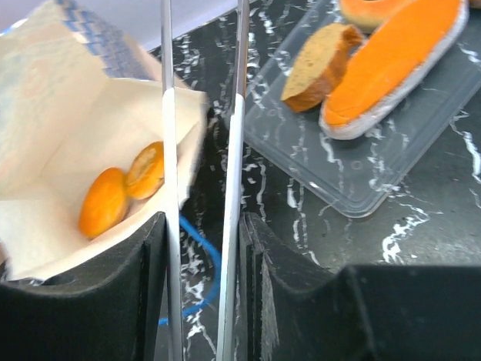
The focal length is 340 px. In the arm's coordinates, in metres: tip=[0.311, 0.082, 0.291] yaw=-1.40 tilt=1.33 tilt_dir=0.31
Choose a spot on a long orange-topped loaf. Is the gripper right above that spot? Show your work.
Long orange-topped loaf: at (389, 66)
Where the gripper would land: (336, 279)
Error right in the picture ≈ 0.100 m
Error up in the picture ≈ 0.212 m
Picture right, in the arm's axes = (cos(yaw), sin(yaw)) = (cos(-1.40), sin(-1.40)) = (0.170, -0.985)
Picture up, in the arm's axes = (-sin(yaw), cos(yaw)) = (0.985, 0.170)
Move = error right × picture right + error up × picture up = 0.100 × (0.170, -0.985) + 0.212 × (0.985, 0.170) = (0.226, -0.062) m
Goal = tip + move = (0.311, 0.082) + (0.226, -0.062) = (0.537, 0.020) m
Distance to move = √(0.226² + (-0.062)²) = 0.234 m
Lined up (within 0.02 m)? 0.234 ≥ 0.02, so no
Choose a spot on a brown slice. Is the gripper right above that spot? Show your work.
Brown slice: at (314, 79)
Where the gripper would land: (336, 279)
Error right in the picture ≈ 0.021 m (as if seen from straight overhead; perspective puts the point's pixel left of the landing spot)
Error up in the picture ≈ 0.221 m
Picture right, in the arm's axes = (cos(yaw), sin(yaw)) = (cos(-1.40), sin(-1.40)) = (0.170, -0.985)
Picture up, in the arm's axes = (-sin(yaw), cos(yaw)) = (0.985, 0.170)
Move = error right × picture right + error up × picture up = 0.021 × (0.170, -0.985) + 0.221 × (0.985, 0.170) = (0.221, 0.017) m
Goal = tip + move = (0.311, 0.082) + (0.221, 0.017) = (0.532, 0.099) m
Distance to move = √(0.221² + 0.017²) = 0.222 m
Lined up (within 0.02 m)? 0.222 ≥ 0.02, so no
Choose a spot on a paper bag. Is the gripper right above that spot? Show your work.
Paper bag: at (51, 89)
Where the gripper would land: (336, 279)
Error right in the picture ≈ -0.196 m
Error up in the picture ≈ 0.170 m
Picture right, in the arm's axes = (cos(yaw), sin(yaw)) = (cos(-1.40), sin(-1.40)) = (0.170, -0.985)
Picture up, in the arm's axes = (-sin(yaw), cos(yaw)) = (0.985, 0.170)
Move = error right × picture right + error up × picture up = -0.196 × (0.170, -0.985) + 0.170 × (0.985, 0.170) = (0.134, 0.222) m
Goal = tip + move = (0.311, 0.082) + (0.134, 0.222) = (0.445, 0.304) m
Distance to move = √(0.134² + 0.222²) = 0.259 m
Lined up (within 0.02 m)? 0.259 ≥ 0.02, so no
